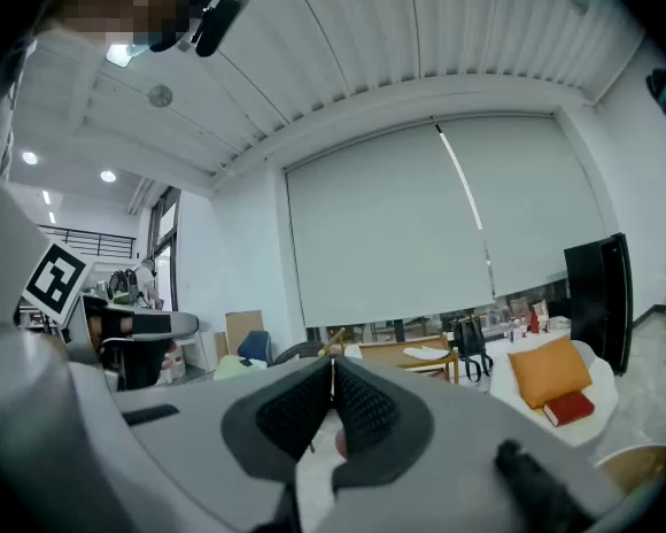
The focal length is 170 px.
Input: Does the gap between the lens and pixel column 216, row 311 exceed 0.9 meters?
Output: Yes.
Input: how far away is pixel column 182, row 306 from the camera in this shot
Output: Looks like 2.41 meters.
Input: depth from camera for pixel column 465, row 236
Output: I'd estimate 1.23 meters.
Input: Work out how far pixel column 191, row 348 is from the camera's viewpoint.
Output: Maybe 1.82 meters.
